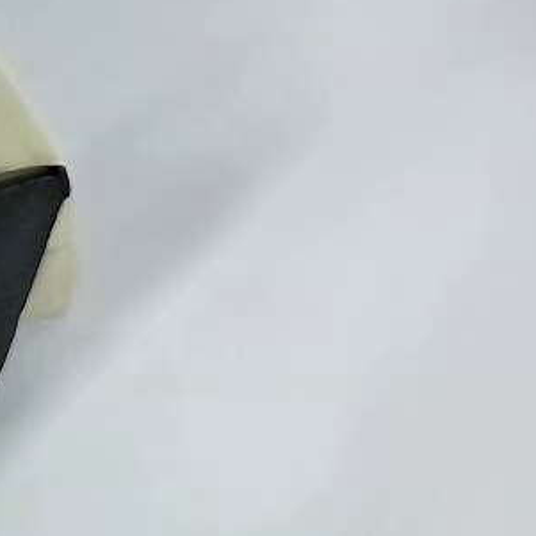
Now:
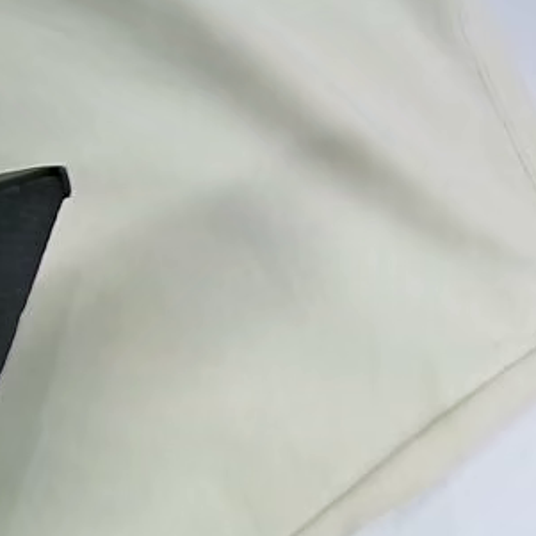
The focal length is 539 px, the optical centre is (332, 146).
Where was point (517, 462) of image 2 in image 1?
out of view
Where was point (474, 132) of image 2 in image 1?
out of view
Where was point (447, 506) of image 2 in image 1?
out of view
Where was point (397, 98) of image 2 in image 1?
out of view
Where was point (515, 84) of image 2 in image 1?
out of view
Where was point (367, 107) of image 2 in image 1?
out of view
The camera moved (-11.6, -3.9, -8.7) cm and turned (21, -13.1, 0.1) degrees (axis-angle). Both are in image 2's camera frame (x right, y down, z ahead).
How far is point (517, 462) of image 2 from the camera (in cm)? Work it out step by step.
Same point in image 1: out of view, so can't triangulate
Estimated depth ≈ 15.3 cm
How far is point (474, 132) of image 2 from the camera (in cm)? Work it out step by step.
Same point in image 1: out of view, so can't triangulate
Estimated depth ≈ 18.5 cm
